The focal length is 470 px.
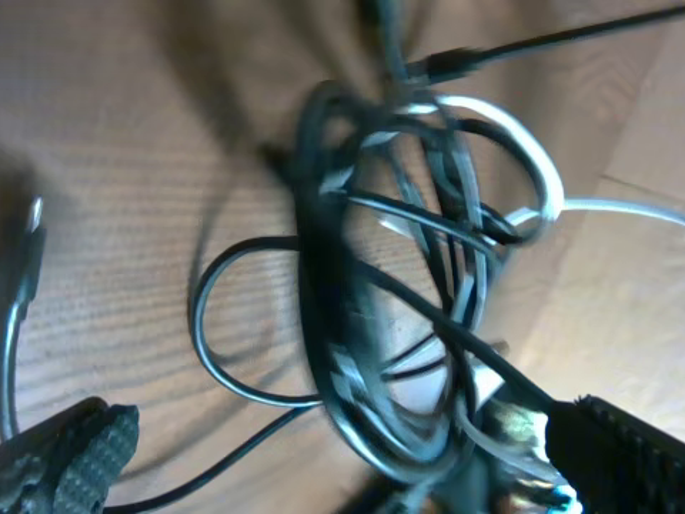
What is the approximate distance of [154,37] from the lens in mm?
113

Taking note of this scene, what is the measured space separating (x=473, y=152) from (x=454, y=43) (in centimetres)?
8.7

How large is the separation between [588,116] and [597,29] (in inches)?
5.31

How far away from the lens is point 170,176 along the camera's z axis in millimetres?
132

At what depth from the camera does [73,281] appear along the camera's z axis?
122 mm

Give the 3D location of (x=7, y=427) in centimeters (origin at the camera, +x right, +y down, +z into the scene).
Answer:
(-9.0, 4.6, 12.3)

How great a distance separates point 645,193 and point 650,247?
0.291 ft

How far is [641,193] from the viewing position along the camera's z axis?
0.750m

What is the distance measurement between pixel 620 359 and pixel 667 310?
11.2cm

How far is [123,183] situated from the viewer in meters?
0.122

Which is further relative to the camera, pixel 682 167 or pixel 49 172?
pixel 682 167

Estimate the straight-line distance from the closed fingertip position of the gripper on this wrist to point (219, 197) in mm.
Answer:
85

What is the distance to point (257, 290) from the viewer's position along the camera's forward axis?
7.28 inches

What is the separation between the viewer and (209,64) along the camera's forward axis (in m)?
0.127

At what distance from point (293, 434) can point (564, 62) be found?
0.344 metres

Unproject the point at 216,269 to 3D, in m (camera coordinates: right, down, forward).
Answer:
(-0.044, 0.004, 0.160)

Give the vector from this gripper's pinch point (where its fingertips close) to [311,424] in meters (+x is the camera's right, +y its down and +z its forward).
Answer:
(-0.018, 0.067, 0.182)

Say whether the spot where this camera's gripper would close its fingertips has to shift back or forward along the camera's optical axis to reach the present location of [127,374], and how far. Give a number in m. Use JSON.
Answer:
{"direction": "forward", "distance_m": 0.056}

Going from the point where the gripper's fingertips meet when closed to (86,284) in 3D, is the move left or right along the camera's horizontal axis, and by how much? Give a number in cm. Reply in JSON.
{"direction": "left", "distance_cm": 6.9}

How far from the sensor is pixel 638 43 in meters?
0.566

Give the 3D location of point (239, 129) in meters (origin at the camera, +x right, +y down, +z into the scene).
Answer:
(-0.032, -0.040, 0.144)

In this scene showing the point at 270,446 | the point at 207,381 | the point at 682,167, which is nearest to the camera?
the point at 207,381

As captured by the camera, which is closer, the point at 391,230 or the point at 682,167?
the point at 391,230

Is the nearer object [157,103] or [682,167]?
[157,103]

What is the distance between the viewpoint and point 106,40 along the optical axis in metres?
0.104

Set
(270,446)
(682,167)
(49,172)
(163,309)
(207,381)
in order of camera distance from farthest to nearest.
1. (682,167)
2. (270,446)
3. (207,381)
4. (163,309)
5. (49,172)

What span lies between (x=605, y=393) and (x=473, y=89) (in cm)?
75.8
